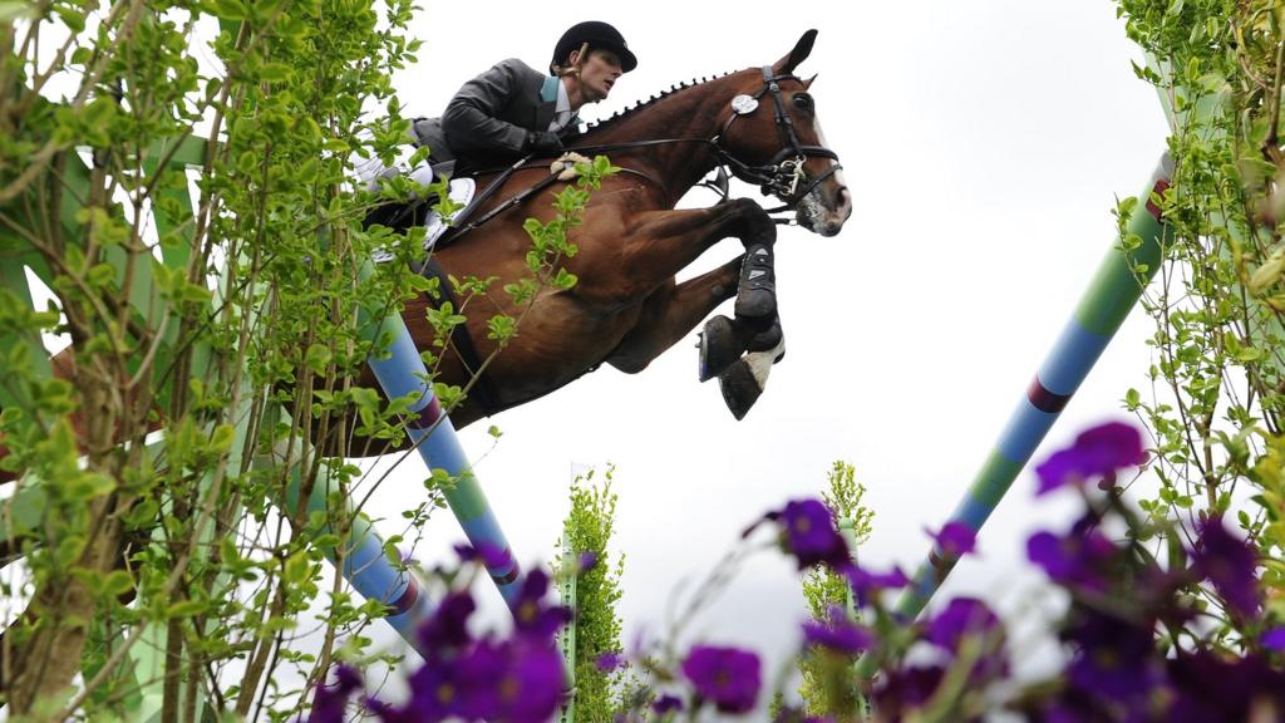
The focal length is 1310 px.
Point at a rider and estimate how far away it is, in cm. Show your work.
Position in the image: (527, 103)
Edges: (432, 155), (628, 47)
Size in the image = sqrt((628 - 432)^2 + (155 - 47)^2) = 224 px
Actual size: about 67.6 cm
Depth = focal length * actual size / size in the image = 1310 * 67.6 / 224 = 395.3 cm
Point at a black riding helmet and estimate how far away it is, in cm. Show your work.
Position in the image: (594, 42)
Edges: (557, 42), (628, 45)
Size in the image = sqrt((628 - 557)^2 + (45 - 42)^2) = 71 px
Actual size: about 22.4 cm
Depth = focal length * actual size / size in the image = 1310 * 22.4 / 71 = 413.3 cm
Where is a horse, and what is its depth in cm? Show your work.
Position in the image: (654, 242)
Edges: (365, 384), (816, 122)
Size in the image = sqrt((816 - 365)^2 + (384 - 122)^2) = 522 px
Actual size: about 153.3 cm
Depth = focal length * actual size / size in the image = 1310 * 153.3 / 522 = 384.7 cm
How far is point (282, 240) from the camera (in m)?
2.217
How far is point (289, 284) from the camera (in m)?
2.259
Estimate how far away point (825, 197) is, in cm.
392.6
